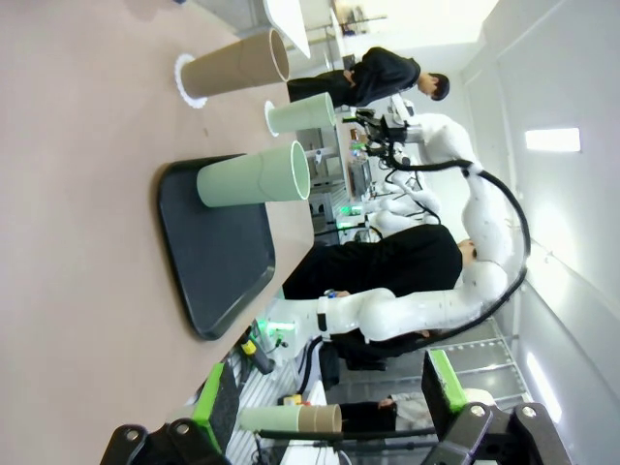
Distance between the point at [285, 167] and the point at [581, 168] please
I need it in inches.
Around 110 in.
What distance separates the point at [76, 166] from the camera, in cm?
Around 30 cm.
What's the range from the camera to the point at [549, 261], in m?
Around 2.84 m.
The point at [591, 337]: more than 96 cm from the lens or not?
Yes.
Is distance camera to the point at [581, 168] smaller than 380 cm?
Yes.
